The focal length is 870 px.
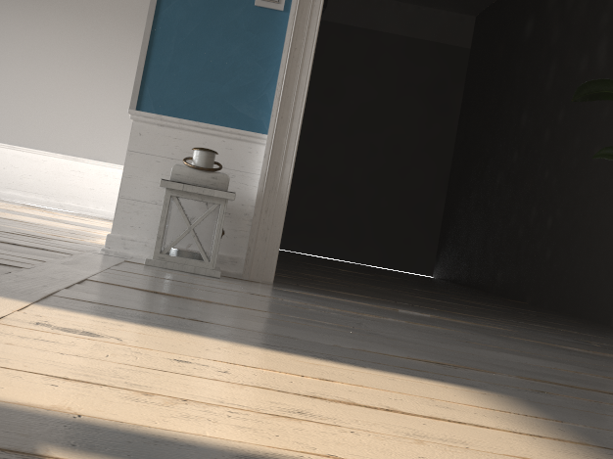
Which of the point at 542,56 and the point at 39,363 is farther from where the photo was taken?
the point at 542,56

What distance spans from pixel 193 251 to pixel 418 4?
7.16 m

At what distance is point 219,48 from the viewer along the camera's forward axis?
11.7 ft

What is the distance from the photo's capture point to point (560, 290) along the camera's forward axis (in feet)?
20.5

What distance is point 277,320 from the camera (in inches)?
84.9

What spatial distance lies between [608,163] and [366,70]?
4336 mm

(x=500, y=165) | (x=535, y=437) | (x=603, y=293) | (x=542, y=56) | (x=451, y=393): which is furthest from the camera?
(x=500, y=165)

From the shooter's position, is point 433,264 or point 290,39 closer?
point 290,39

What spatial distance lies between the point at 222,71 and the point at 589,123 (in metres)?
3.52

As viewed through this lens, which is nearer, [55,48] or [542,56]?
[542,56]

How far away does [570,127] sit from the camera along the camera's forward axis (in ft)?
21.4

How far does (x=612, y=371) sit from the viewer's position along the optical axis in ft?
8.11

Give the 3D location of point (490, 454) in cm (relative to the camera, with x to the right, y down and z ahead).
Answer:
(22, 27, 108)

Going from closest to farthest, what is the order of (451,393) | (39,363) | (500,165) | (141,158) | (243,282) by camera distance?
(39,363) → (451,393) → (243,282) → (141,158) → (500,165)

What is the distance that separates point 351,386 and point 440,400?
0.15 metres

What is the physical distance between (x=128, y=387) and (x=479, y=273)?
7.30 m

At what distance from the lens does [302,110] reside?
3.58 meters

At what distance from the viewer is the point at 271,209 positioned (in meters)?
3.57

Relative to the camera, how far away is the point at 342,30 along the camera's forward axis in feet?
31.7

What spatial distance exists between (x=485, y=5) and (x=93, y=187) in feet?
15.4

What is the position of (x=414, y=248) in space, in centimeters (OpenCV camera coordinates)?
(120, 20, 978)

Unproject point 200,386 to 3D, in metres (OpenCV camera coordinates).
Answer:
(-0.14, 0.21, 1.16)

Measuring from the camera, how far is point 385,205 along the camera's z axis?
9738 millimetres
